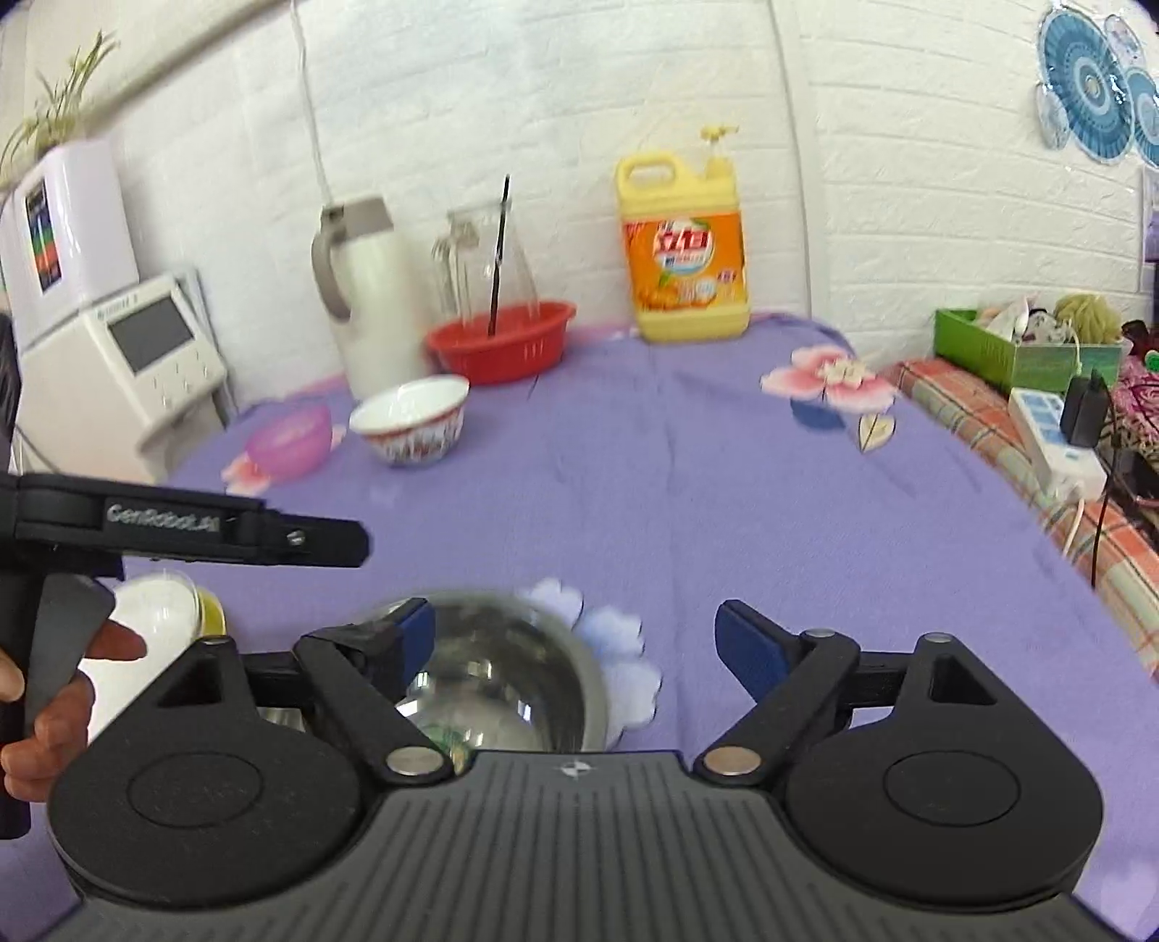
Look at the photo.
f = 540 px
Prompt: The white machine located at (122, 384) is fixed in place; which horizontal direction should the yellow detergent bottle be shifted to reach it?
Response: left

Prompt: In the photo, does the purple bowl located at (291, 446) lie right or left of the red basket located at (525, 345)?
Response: left

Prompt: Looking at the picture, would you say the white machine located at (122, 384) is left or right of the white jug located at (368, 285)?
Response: left

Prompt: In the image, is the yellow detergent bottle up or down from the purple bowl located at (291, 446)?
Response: up

